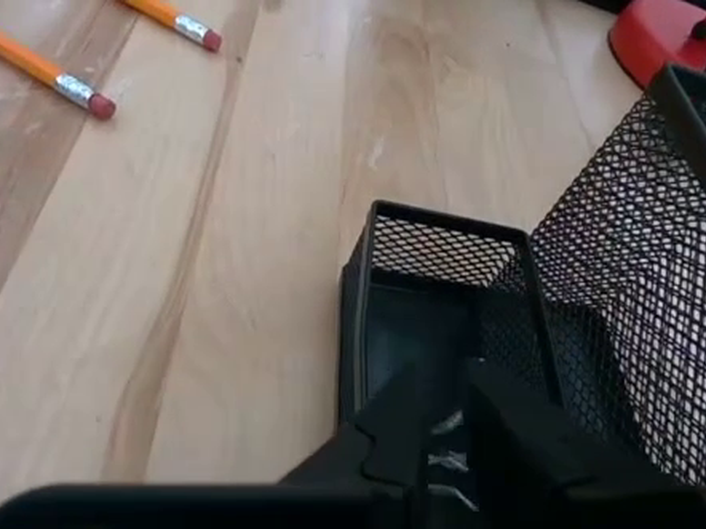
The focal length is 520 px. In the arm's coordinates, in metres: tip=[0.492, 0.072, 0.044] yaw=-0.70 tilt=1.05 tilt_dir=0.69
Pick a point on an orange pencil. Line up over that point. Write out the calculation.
Orange pencil: at (47, 72)
Spot straight below the gripper: (375, 461)
Offset right in the picture ~ -0.128 m
Offset up in the picture ~ 0.120 m
Picture right, in the arm's axes = (cos(yaw), sin(yaw)) = (cos(-0.70), sin(-0.70)) = (0.765, -0.644)
Picture up, in the arm's axes = (-sin(yaw), cos(yaw)) = (0.644, 0.765)
Move = offset right * picture right + offset up * picture up = -0.128 * (0.765, -0.644) + 0.120 * (0.644, 0.765) = (-0.021, 0.174) m
Target = tip + move = (0.492, 0.072) + (-0.021, 0.174) = (0.471, 0.246) m
Length of the move = sqrt((-0.021)**2 + 0.174**2) = 0.175 m
Lined up before moving (within 0.02 m)? 0.175 >= 0.02, so no
